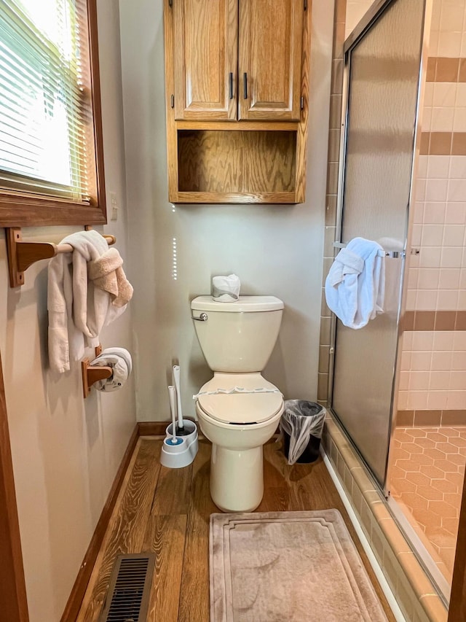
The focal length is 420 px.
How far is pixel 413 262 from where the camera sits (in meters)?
2.22

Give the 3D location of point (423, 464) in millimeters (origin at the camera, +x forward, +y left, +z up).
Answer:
(1988, -908, -729)

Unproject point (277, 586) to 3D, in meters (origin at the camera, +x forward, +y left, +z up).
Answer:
(1.37, -0.14, -0.91)

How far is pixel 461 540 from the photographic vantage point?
722 mm

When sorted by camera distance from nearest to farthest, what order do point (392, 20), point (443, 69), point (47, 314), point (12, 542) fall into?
point (12, 542) < point (47, 314) < point (392, 20) < point (443, 69)

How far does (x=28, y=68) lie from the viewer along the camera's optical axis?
107 cm

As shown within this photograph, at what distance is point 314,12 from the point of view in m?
1.98

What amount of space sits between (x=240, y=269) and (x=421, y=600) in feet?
4.98

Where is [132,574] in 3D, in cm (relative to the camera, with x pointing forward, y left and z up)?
(140, 34, -88)

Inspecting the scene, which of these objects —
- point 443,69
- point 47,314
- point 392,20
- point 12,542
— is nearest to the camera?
point 12,542

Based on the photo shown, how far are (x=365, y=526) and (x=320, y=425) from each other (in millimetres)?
592

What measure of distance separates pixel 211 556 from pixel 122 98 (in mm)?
2008

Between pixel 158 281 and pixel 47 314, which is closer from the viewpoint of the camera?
pixel 47 314

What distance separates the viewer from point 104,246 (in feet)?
3.76

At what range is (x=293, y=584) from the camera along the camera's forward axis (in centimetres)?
138

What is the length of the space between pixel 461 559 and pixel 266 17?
199 cm

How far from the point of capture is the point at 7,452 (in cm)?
82

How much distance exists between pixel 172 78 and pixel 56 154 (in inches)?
30.8

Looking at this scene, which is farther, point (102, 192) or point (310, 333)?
point (310, 333)

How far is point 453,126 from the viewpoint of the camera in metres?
2.06

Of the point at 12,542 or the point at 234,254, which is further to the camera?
the point at 234,254

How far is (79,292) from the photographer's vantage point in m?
1.07

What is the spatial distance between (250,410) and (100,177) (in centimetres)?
109
